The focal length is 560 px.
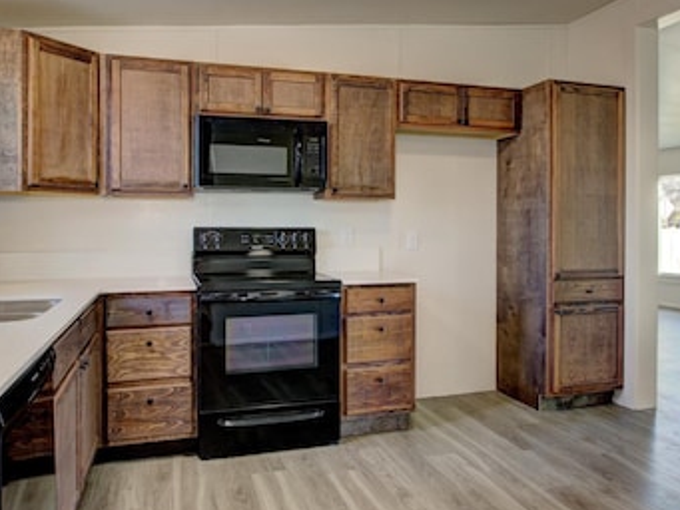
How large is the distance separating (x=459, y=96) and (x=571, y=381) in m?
1.99

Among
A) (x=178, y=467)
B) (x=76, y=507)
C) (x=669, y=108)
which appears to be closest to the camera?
(x=76, y=507)

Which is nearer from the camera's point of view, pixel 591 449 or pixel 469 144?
pixel 591 449

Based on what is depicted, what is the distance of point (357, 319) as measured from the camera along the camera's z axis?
10.6ft

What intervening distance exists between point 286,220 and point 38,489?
7.50 feet

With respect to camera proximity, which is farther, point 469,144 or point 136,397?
point 469,144

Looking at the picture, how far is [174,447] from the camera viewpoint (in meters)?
3.04

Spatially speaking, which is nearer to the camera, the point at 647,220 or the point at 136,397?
the point at 136,397

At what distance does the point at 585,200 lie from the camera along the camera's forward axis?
139 inches

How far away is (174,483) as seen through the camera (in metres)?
2.73

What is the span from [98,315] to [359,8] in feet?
7.71

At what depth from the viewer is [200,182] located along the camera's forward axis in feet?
10.4

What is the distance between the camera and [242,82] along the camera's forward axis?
324 centimetres

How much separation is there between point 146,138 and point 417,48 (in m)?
1.93

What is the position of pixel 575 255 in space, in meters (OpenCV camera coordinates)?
(1.51, 0.00, 3.52)

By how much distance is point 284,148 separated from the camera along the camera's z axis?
327 centimetres

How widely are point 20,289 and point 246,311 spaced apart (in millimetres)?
1119

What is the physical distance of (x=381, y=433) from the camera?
3316mm

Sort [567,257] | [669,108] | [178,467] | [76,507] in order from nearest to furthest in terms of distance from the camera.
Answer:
[76,507]
[178,467]
[567,257]
[669,108]

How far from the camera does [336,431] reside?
3156mm

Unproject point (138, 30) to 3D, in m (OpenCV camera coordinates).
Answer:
(-1.24, -1.40, 3.46)

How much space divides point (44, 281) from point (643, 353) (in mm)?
3690

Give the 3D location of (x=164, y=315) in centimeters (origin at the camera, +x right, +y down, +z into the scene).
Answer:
(-90, 31, 294)
